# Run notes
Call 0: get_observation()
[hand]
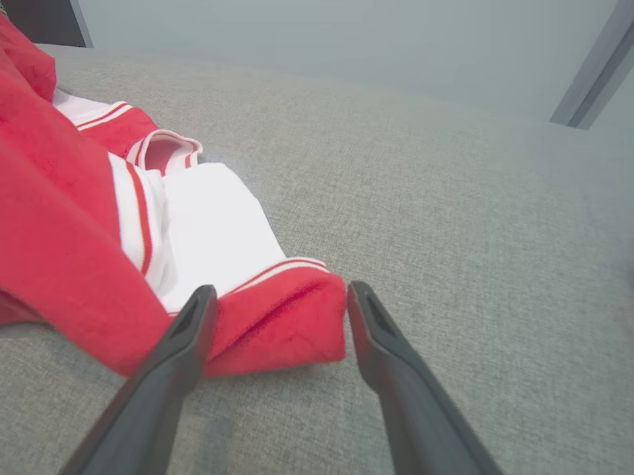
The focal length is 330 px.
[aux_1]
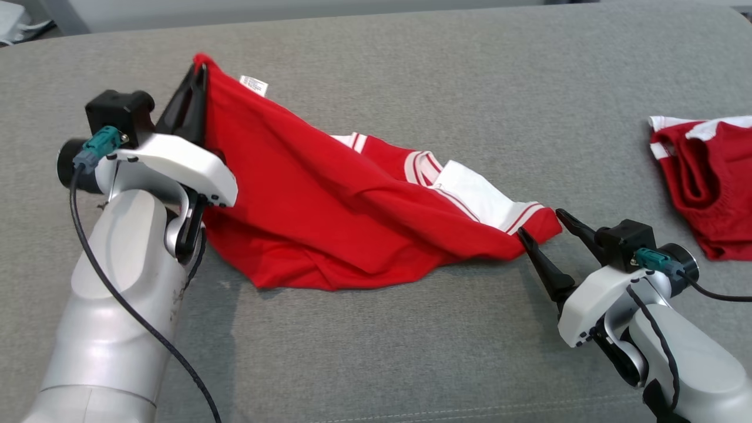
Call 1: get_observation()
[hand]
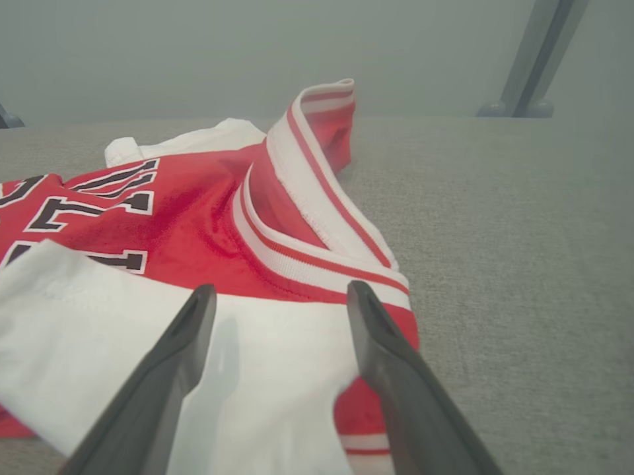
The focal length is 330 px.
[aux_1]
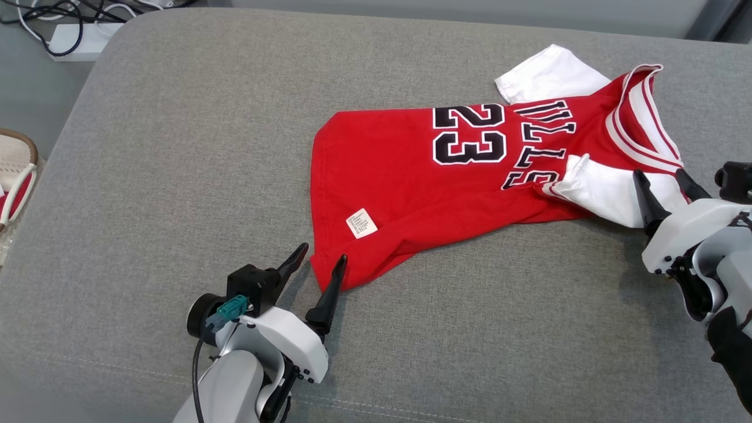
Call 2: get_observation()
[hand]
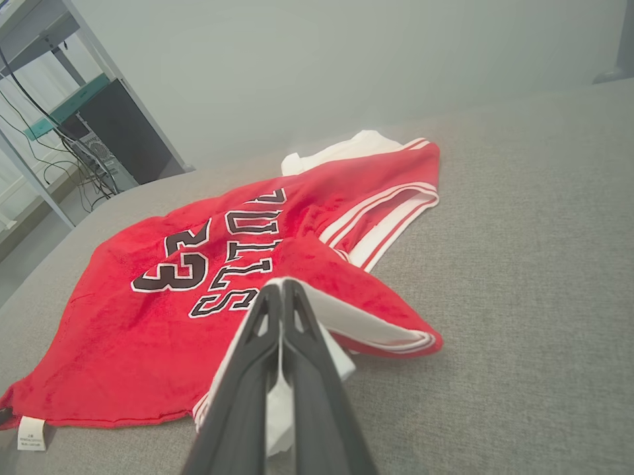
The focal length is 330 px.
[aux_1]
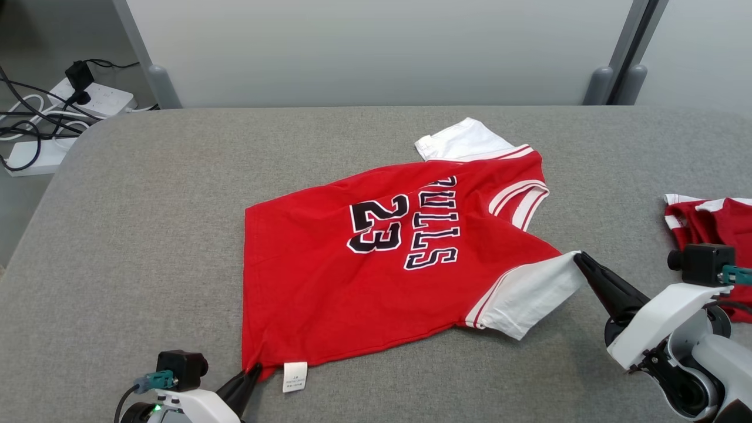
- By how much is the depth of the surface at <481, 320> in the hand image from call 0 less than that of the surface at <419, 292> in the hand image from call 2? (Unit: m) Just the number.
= 0.07
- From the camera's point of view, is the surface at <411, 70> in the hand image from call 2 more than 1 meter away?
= Nope
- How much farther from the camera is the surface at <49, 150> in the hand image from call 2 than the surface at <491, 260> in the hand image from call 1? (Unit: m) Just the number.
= 1.38
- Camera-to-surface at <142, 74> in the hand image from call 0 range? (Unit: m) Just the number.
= 0.31
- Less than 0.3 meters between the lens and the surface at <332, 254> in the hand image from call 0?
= Yep
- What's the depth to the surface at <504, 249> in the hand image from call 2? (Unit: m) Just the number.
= 0.23
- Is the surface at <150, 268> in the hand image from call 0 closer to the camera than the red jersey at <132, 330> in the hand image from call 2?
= Yep
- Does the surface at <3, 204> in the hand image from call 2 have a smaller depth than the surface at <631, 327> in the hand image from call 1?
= Nope
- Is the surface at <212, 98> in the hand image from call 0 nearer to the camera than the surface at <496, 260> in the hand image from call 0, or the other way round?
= surface at <496, 260> in the hand image from call 0
